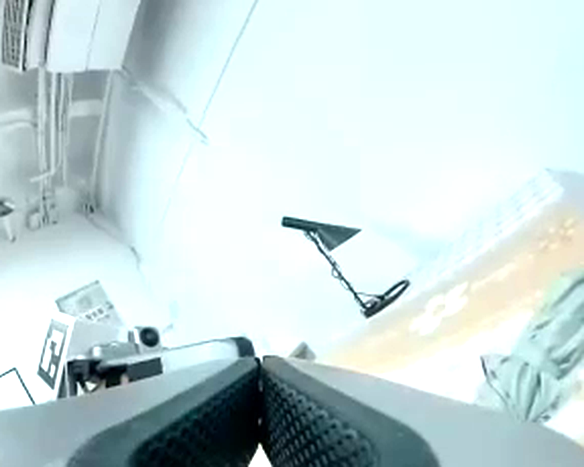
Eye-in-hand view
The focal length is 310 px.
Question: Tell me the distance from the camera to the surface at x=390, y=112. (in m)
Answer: Somewhere near 1.2 m.

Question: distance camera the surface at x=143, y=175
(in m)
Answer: Close to 2.3 m.

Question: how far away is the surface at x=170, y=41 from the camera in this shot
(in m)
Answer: Roughly 1.6 m from the viewpoint.

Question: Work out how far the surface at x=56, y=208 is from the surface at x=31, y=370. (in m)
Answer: roughly 1.5 m

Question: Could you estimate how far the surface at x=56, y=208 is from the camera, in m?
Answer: Its depth is about 2.5 m.

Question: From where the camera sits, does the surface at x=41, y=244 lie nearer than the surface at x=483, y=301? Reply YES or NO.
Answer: NO

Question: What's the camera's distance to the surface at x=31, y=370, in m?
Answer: It's roughly 1.9 m from the lens.

